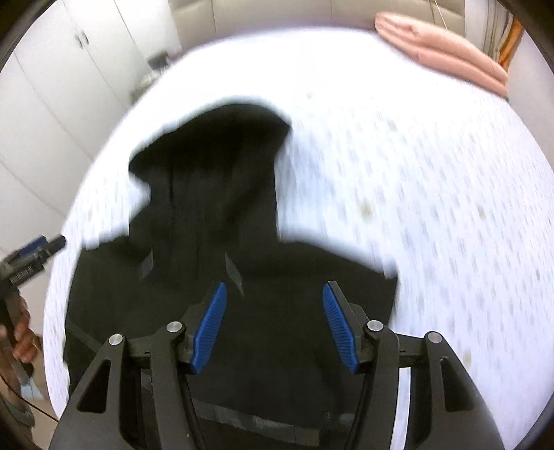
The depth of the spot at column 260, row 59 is 0.580 metres.
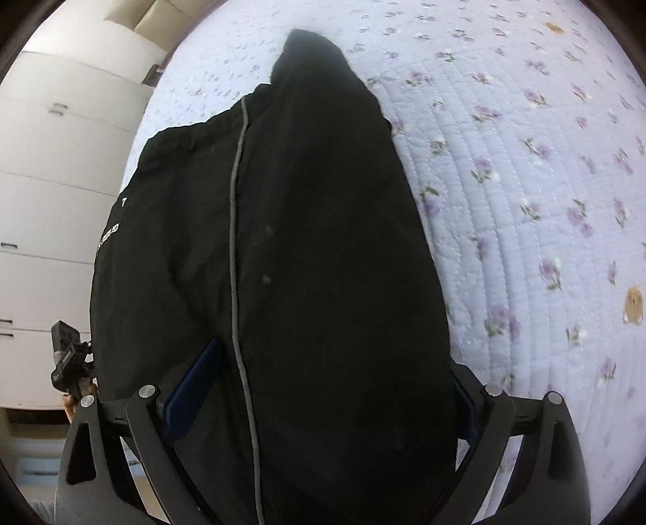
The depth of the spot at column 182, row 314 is 0.119 metres.
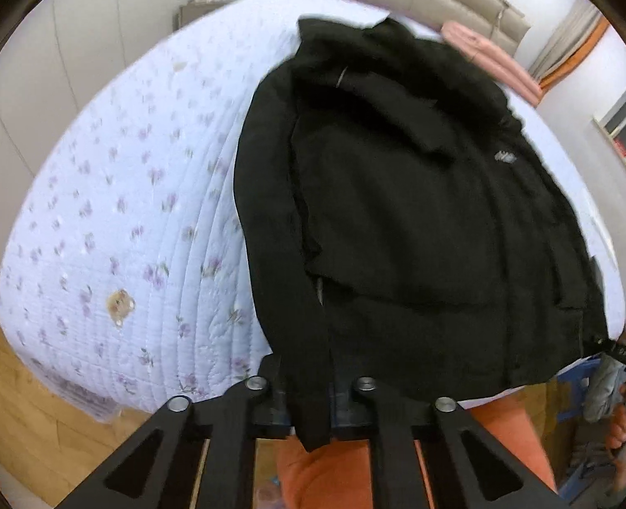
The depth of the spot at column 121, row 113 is 0.190 metres.
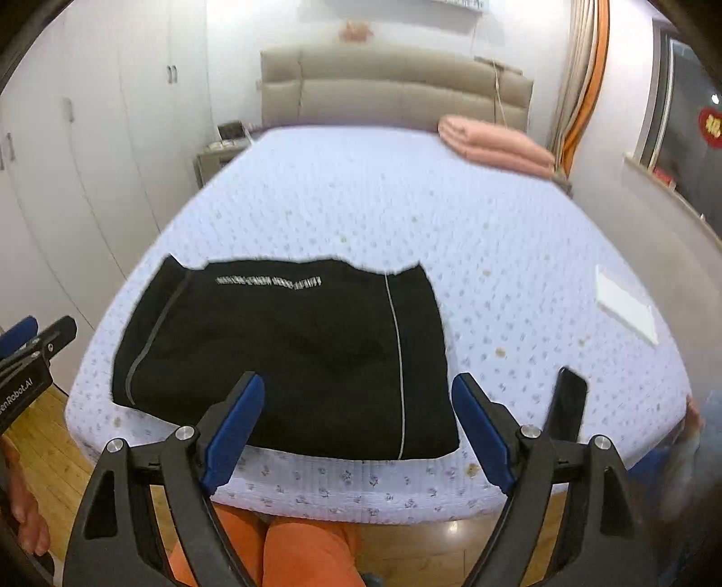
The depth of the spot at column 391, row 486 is 0.271 metres.
